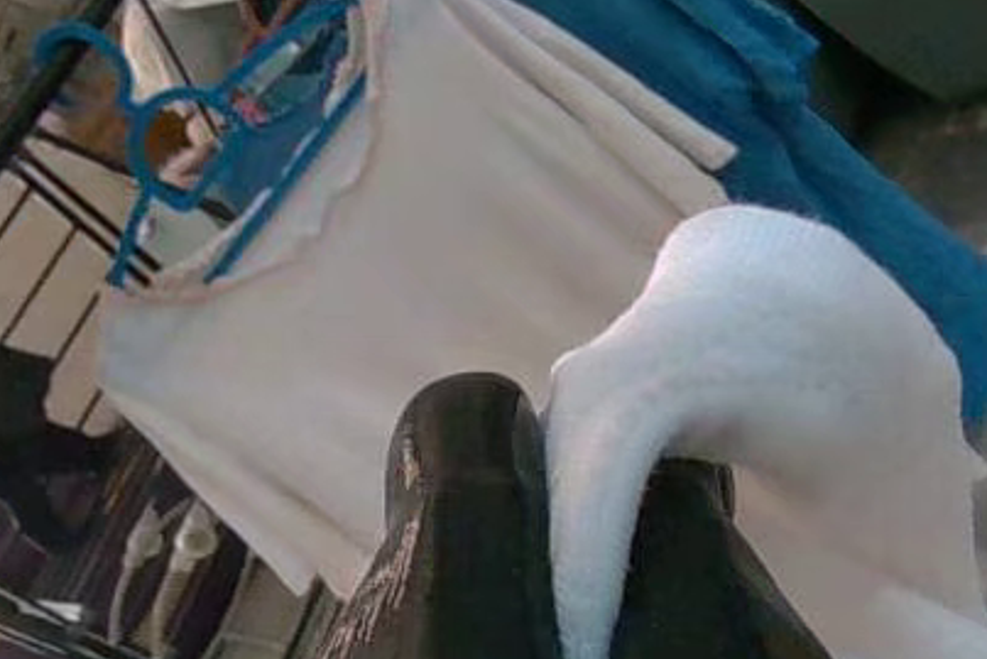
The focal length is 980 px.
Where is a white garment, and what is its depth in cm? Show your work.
Position in the image: (491, 202)
Edge pixels: (184, 476), (589, 50)
Span in pixels = √((589 − 184)² + (476 − 50)²) = 588 px
True span ≈ 43.3 cm
Depth = focal length × true span ÷ span in pixels = 980 × 43.3 ÷ 588 = 72.2 cm
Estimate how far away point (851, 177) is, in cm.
78.2
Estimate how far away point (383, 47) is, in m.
0.630
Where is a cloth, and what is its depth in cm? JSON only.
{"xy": [704, 28], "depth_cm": 68.0}
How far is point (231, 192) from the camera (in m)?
0.688
